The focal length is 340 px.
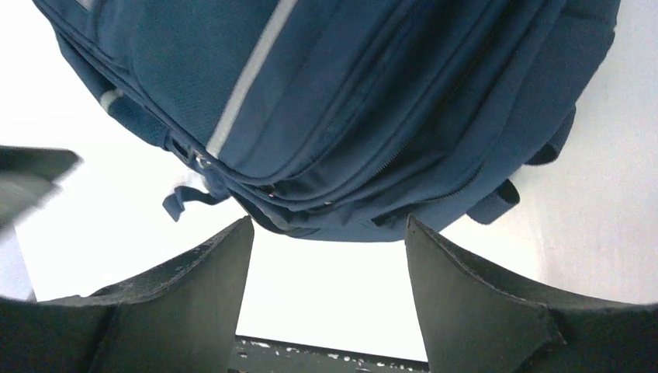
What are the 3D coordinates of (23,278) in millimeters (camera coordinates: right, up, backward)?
(-609, -181, -655)

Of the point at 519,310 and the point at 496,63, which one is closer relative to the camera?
the point at 519,310

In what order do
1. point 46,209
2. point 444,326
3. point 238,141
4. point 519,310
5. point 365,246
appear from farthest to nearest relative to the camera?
point 46,209, point 365,246, point 238,141, point 444,326, point 519,310

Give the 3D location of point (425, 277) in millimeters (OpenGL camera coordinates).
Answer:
(33, -32, -117)

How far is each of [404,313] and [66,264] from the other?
0.555 metres

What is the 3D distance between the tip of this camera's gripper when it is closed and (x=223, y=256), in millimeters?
54

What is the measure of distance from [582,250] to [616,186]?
0.044m

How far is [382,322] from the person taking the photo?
28.7 cm

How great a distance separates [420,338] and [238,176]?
0.196 m

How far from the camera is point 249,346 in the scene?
36.8 cm

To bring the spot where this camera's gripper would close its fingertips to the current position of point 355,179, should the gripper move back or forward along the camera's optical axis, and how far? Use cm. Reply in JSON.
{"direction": "forward", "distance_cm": 3.6}

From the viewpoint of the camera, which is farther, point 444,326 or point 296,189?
point 296,189

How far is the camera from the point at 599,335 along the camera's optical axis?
46 millimetres

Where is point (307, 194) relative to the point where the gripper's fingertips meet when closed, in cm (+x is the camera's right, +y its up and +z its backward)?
(-1.3, 1.2, -5.3)

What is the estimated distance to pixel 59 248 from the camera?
0.536 meters

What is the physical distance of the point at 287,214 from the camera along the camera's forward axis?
9.07 inches

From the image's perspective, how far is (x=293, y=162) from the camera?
189 millimetres

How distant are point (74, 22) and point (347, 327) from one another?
344 mm

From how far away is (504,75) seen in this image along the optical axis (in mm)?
157

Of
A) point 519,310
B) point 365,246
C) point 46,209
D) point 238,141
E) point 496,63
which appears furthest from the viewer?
point 46,209

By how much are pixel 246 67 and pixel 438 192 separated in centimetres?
12.6

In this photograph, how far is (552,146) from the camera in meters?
0.189

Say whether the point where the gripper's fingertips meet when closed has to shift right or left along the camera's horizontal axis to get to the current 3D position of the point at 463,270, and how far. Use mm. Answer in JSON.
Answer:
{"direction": "right", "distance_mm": 37}

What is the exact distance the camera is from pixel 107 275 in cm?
48.3

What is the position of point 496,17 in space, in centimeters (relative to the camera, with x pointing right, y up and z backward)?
(7.5, 7.7, -15.2)

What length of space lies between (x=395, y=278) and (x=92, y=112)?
0.421 meters

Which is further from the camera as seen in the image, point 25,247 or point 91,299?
point 25,247
